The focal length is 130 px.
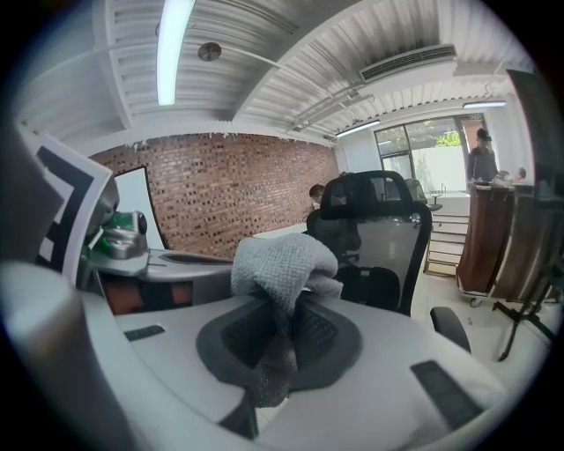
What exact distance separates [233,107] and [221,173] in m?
1.201

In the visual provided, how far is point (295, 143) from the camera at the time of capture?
281.7cm

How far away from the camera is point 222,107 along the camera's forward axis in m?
1.630

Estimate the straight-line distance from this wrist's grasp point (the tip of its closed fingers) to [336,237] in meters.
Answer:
0.500

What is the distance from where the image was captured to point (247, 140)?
2064mm

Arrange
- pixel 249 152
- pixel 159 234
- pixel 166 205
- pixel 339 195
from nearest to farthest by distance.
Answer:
pixel 339 195 → pixel 159 234 → pixel 166 205 → pixel 249 152

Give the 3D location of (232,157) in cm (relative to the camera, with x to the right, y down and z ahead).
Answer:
(-81.0, -107.9, 192.5)

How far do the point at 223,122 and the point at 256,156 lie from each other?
31.95 inches

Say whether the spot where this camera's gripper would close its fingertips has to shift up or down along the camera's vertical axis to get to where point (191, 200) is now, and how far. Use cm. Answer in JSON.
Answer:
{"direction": "up", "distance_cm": 38.3}

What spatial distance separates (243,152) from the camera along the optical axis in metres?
2.043

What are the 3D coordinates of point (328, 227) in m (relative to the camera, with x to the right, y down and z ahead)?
(0.199, 0.014, 0.563)

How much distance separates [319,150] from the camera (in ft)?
11.181

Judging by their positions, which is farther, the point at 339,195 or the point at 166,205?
the point at 166,205

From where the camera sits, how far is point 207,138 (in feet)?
5.419

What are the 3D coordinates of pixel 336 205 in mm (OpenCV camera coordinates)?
(206, -72, 490)

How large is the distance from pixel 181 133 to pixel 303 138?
2603 millimetres

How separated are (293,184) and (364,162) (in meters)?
2.524

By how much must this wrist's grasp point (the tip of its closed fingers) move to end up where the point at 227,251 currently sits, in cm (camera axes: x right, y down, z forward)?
(-85.0, 37.0, 185.9)

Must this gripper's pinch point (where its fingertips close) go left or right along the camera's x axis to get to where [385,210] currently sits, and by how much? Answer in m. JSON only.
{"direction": "right", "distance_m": 0.372}

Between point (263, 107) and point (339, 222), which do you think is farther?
point (263, 107)

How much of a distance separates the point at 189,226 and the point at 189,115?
1.685 metres

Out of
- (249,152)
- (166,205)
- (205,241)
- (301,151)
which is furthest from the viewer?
(301,151)

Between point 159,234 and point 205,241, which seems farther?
point 205,241

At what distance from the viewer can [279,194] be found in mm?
2557

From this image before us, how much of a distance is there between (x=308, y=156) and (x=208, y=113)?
7.861ft

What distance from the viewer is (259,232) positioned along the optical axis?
2.306m

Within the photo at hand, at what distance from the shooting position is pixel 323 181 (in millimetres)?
3525
